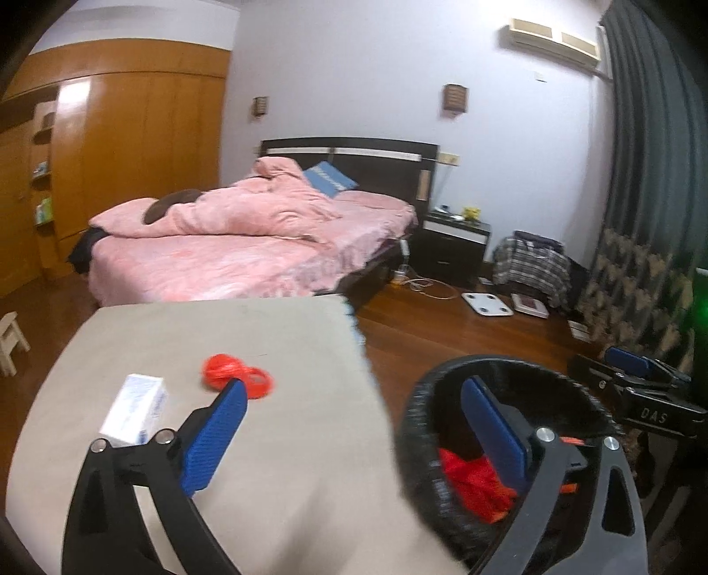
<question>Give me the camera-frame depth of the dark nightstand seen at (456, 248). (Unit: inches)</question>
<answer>Depth: 70.5 inches.</answer>
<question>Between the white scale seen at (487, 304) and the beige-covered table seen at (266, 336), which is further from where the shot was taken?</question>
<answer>The white scale.</answer>
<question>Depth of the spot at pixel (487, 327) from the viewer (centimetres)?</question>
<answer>Somewhere near 144.7 centimetres.</answer>
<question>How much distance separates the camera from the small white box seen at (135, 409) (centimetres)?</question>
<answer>That's 21.4 centimetres.</answer>
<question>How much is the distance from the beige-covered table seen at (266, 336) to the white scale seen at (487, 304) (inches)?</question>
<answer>My estimate is 64.1 inches.</answer>
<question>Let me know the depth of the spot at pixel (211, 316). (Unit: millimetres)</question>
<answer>The camera is 448 millimetres from the spot at pixel (211, 316).</answer>
